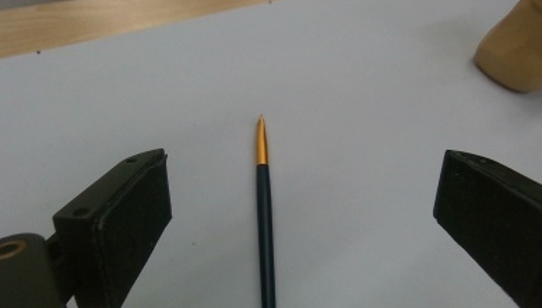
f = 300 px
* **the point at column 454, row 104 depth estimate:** 24.6 cm
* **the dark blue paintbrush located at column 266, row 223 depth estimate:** 15.7 cm
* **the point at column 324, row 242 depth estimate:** 16.0 cm
